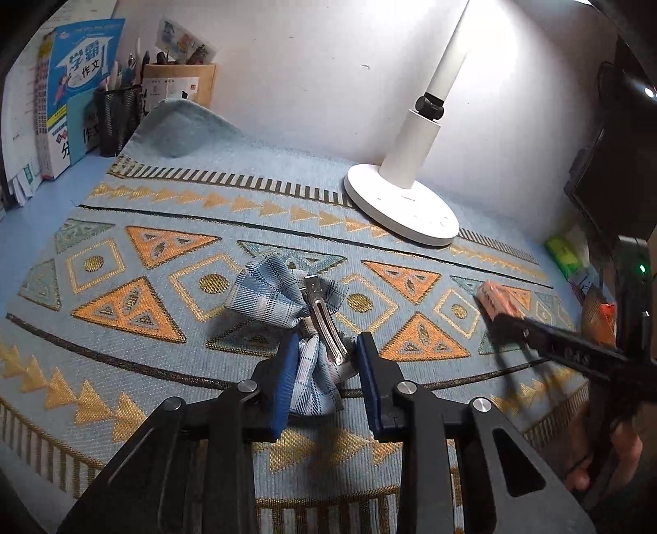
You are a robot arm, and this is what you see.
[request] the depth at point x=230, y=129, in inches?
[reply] 10.2
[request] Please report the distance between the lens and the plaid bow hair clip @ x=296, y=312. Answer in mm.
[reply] 121
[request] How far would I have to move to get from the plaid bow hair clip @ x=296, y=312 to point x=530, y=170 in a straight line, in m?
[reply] 0.523
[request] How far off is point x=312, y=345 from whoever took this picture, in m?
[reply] 0.113
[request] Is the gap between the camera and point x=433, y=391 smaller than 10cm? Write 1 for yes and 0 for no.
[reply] 0
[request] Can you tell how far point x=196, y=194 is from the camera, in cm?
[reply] 20.1
